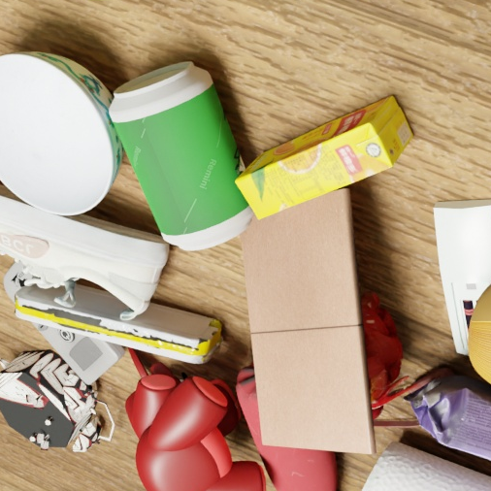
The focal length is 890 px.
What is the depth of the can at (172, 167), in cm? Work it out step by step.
Edges: (151, 71), (218, 245)
True size ≈ 15.6 cm
Apparent size = √((218 - 151)² + (245 - 71)²) = 186 px
Distance = focal length × true size / apparent size = 890 × 15.6 / 186 = 74.6 cm
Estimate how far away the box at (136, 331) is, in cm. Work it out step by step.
Edges: (15, 292), (218, 346)
True size ≈ 20.8 cm
Apparent size = √((218 - 15)² + (346 - 292)²) = 210 px
Distance = focal length × true size / apparent size = 890 × 20.8 / 210 = 88.2 cm
